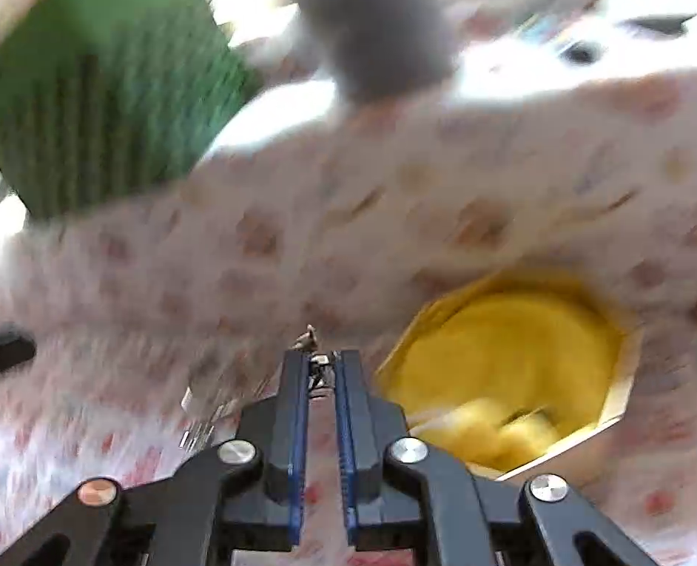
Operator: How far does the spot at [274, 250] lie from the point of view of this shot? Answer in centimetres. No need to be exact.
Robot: Somewhere near 28 cm.
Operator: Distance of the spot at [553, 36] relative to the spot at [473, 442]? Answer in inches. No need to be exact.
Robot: ~8 in
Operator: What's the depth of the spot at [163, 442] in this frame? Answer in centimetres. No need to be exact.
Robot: It's about 28 cm away.
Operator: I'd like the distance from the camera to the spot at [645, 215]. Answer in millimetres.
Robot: Somewhere near 190 mm.
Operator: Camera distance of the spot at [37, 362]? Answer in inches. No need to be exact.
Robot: The camera is 17 in from the spot at [37, 362].
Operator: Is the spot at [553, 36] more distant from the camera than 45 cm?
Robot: No
